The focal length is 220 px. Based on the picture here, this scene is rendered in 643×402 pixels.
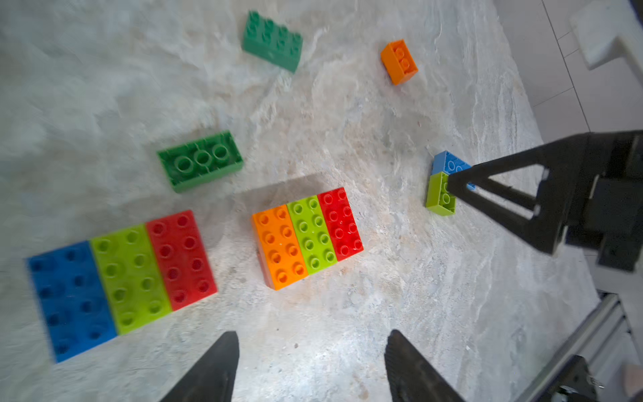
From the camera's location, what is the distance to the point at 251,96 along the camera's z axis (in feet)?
0.807

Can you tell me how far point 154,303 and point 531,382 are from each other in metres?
0.500

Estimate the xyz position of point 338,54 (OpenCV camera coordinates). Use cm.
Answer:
(3.4, -19.5, 30.1)

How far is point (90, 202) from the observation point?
0.180 m

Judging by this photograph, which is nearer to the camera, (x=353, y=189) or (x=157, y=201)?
(x=157, y=201)

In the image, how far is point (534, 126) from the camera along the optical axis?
0.457 meters

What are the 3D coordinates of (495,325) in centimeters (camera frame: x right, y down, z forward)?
(26.2, 15.5, 32.1)

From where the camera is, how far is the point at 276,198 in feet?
0.775

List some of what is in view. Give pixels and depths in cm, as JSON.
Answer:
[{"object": "green brick", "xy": [200, 160], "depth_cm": 20.2}, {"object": "orange brick", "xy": [399, 60], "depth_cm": 31.5}]

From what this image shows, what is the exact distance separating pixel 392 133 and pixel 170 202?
0.278 metres

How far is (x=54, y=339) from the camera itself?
0.133 metres

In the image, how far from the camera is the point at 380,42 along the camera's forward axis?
334mm

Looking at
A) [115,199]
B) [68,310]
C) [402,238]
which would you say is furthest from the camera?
[402,238]

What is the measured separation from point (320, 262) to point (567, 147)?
18.7cm

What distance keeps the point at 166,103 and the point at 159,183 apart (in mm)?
73

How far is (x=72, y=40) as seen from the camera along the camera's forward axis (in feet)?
0.639

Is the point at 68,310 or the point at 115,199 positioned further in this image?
the point at 115,199

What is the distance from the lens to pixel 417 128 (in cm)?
33.2
